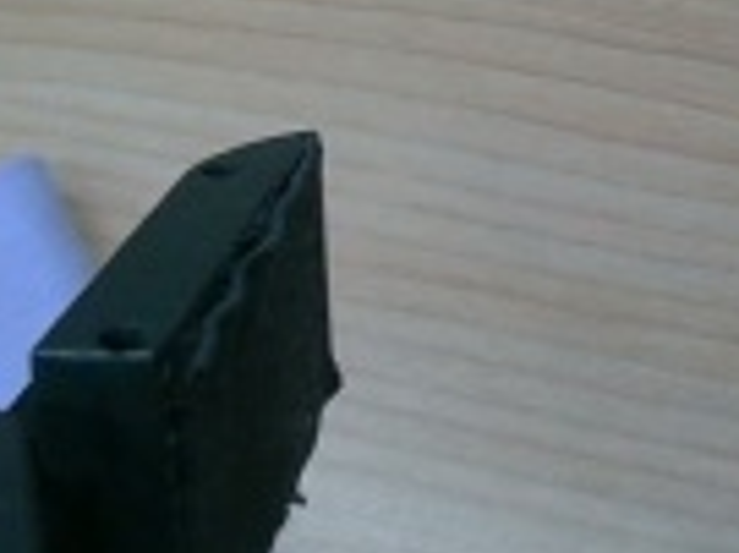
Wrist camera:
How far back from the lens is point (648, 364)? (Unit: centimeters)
Roughly 15.6 cm
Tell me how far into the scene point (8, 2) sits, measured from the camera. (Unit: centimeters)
Roughly 21.8 cm
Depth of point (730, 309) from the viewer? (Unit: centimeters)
Roughly 15.7 cm
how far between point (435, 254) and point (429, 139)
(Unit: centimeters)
Roughly 2.1 cm
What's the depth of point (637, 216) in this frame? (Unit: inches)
Roughly 6.6 in
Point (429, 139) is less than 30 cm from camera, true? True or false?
True
